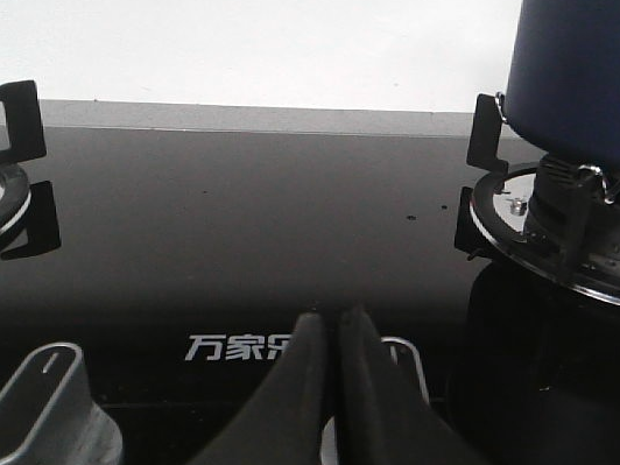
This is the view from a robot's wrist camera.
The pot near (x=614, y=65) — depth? 23.0 cm
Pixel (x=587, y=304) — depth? 26.5 cm
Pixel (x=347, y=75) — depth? 53.5 cm
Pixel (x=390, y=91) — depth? 54.4 cm
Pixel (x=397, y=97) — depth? 54.7 cm
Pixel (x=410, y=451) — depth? 7.0 cm
